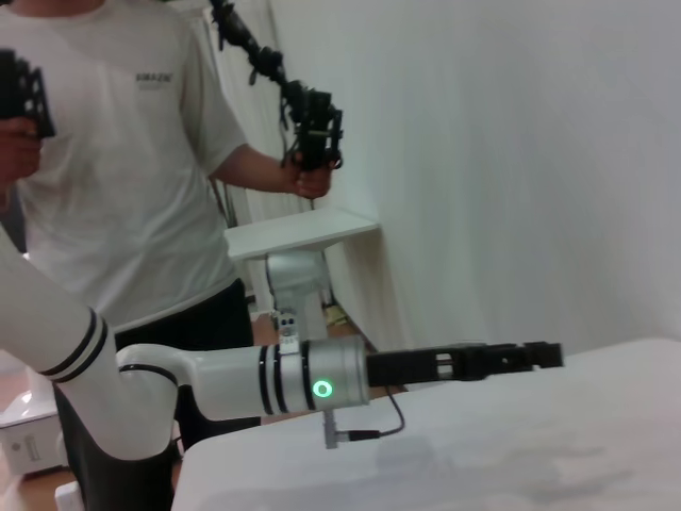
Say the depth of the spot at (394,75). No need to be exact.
1.52m.
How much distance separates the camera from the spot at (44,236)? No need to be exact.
1.01m.
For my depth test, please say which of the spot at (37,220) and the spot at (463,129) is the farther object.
The spot at (463,129).
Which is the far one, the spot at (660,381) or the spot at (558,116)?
The spot at (558,116).
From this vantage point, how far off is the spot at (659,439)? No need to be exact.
0.58m.
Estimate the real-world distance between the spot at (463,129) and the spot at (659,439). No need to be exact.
0.76m.
